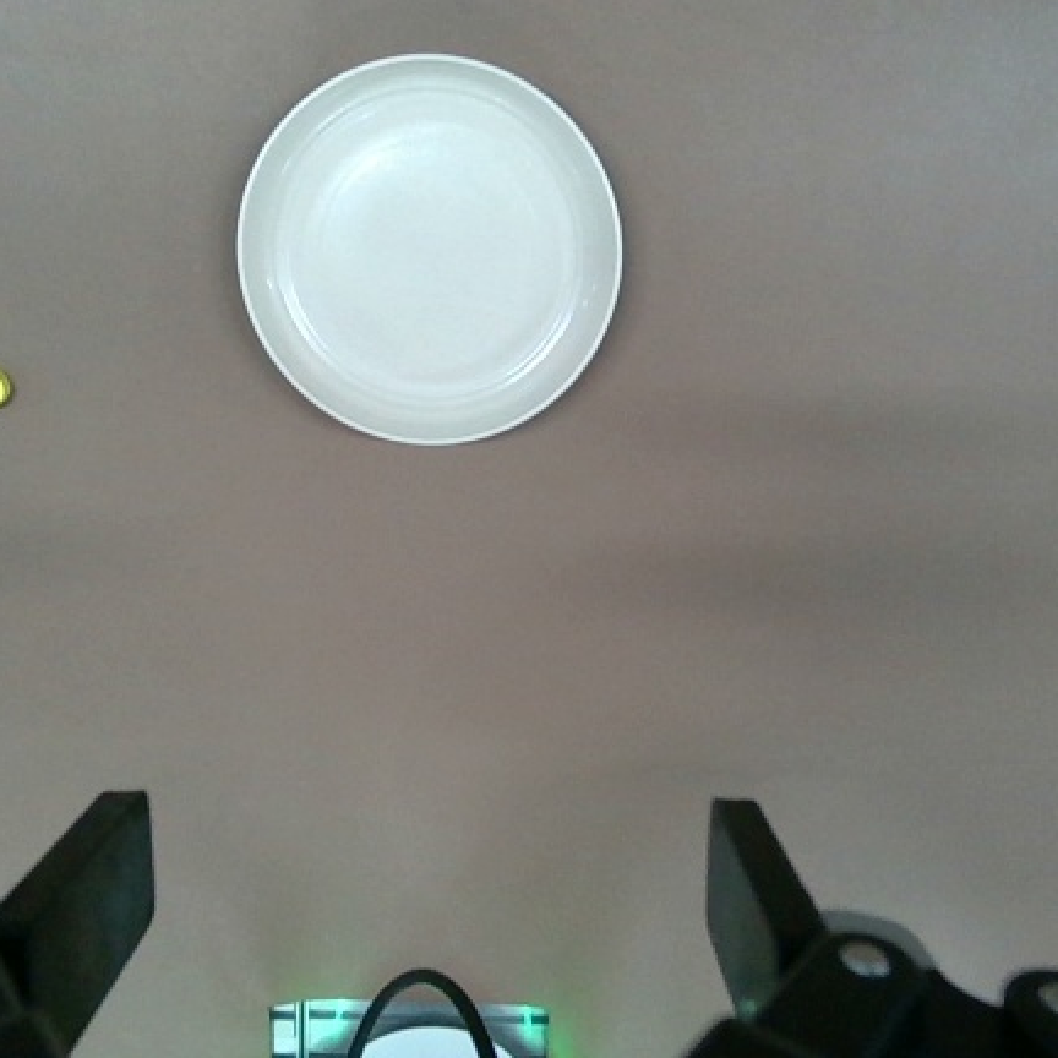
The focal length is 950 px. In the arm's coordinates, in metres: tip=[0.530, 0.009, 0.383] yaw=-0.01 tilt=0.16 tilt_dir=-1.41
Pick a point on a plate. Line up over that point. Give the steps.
Plate: pixel (427, 214)
Where the gripper would land: (454, 397)
Error right in the picture ≈ -0.012 m
Error up in the picture ≈ 0.099 m
Picture right, in the arm's axes = (cos(yaw), sin(yaw)) = (cos(-0.01), sin(-0.01)) = (1.000, -0.010)
Picture up, in the arm's axes = (-sin(yaw), cos(yaw)) = (0.010, 1.000)
Move = error right · picture right + error up · picture up = -0.012 · (1.000, -0.010) + 0.099 · (0.010, 1.000) = (-0.011, 0.099) m
New position = tip + move = (0.530, 0.009) + (-0.011, 0.099) = (0.519, 0.108) m
Distance to move = √((-0.011)² + 0.099²) = 0.100 m
Lined up before moving (within 0.02 m)? 0.100 ≥ 0.02, so no
